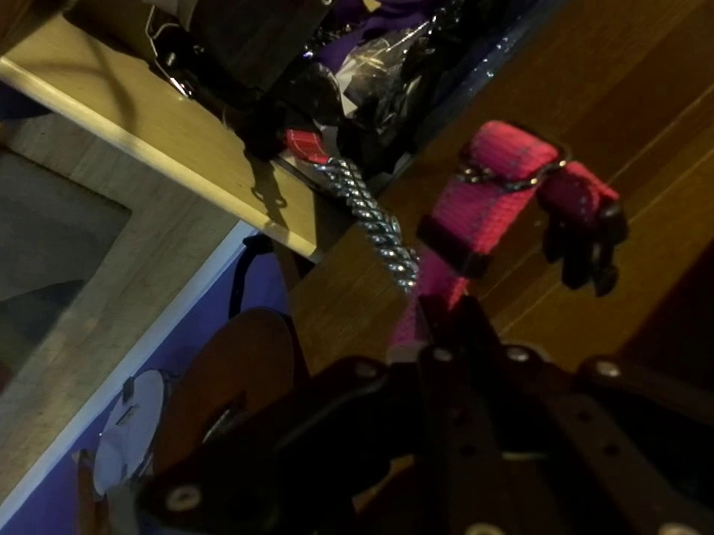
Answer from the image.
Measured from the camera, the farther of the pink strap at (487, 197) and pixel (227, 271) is pixel (227, 271).
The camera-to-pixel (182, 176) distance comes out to 34.3 centimeters.
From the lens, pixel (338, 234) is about 47.1 centimeters away.
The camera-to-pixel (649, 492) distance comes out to 7.7 centimeters.
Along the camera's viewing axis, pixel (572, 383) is 12.2 centimeters out.
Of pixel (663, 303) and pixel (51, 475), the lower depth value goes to pixel (663, 303).
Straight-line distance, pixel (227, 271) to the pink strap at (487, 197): 136.8 centimeters.
